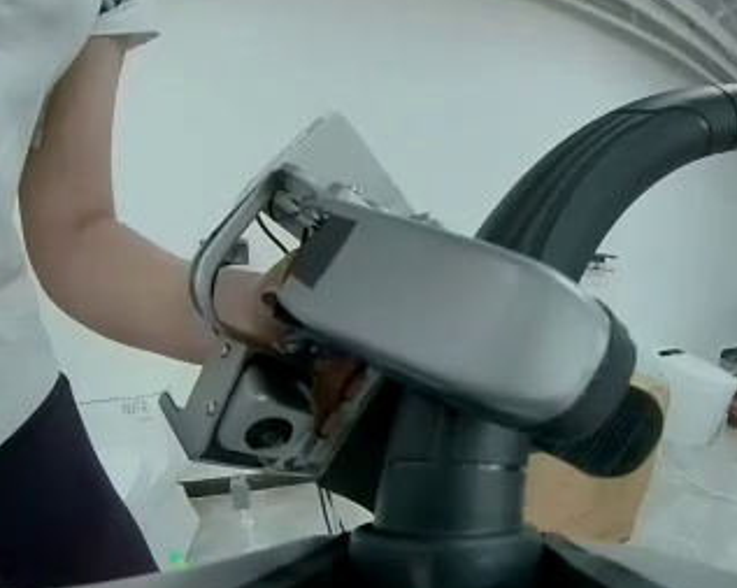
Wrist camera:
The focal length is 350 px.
Input: What's the distance to pixel (728,163) from the camera position? Round it.
Output: approx. 1.9 m
Input: If I'm looking through this camera, how far away is pixel (480,140)? Round it.
Output: approx. 1.6 m
Input: Estimate, in the real 3D scene, the distance from pixel (631,477) to pixel (296,110). Round it.
Output: approx. 1.9 m
Input: For this image, is pixel (517,108) less than 1 m away from the camera?
Output: no
Input: Length of the straight line joining pixel (480,140) and pixel (728,163)? Round it.
Output: approx. 2.4 m
